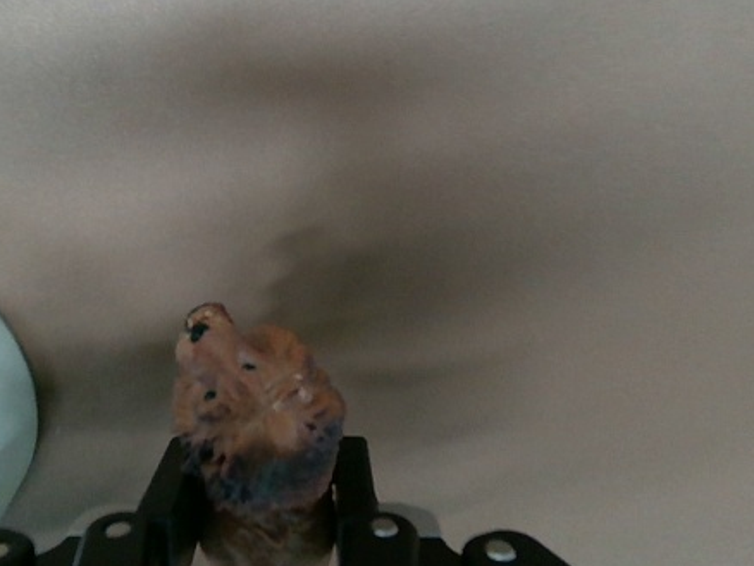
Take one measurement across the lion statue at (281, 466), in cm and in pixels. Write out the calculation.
Real span ≈ 3.1 cm
Endpoints: (186, 466), (334, 466)
Span in the image = 334 − 186 = 148 px
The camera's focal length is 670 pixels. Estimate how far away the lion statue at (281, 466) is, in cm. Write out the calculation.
Depth = focal length × real span / span in the image = 670 × 3.1 / 148 = 14.0 cm
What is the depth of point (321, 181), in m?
0.175
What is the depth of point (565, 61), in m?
0.165
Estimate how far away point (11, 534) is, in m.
0.113
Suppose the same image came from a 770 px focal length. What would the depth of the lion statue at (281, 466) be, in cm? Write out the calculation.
Depth = focal length × real span / span in the image = 770 × 3.1 / 148 = 16.1 cm
